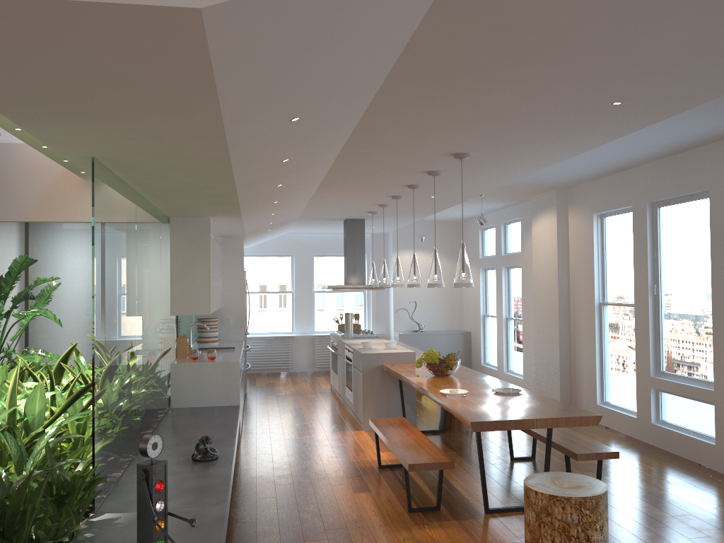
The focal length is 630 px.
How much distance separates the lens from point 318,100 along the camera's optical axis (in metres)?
2.89

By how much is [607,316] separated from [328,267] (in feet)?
19.4

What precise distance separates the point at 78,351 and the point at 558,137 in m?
5.08

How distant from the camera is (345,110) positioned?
329cm

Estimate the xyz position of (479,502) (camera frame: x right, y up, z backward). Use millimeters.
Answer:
(837, -1651, -4485)

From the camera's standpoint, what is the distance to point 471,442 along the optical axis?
6199mm

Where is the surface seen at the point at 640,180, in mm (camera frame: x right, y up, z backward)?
(2738, 894, -6170)

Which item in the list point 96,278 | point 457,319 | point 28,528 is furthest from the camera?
point 457,319

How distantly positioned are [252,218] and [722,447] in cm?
487

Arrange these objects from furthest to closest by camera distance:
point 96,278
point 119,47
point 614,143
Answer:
point 614,143
point 96,278
point 119,47

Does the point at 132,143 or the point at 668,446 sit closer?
the point at 132,143

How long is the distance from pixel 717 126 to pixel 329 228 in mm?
6583

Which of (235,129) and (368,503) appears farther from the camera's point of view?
(368,503)

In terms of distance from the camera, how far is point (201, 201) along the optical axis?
5.18 meters

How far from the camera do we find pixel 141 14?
162 centimetres

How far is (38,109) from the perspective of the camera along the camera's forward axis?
2.47m

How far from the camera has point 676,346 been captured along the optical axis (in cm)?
578

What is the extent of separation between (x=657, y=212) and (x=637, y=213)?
232 millimetres

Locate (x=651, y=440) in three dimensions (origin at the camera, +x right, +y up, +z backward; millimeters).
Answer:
(2782, -1627, -6024)

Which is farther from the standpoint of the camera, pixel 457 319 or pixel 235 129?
pixel 457 319

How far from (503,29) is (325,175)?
10.6 feet

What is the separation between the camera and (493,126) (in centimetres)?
385

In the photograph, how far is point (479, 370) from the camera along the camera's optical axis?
1065 cm
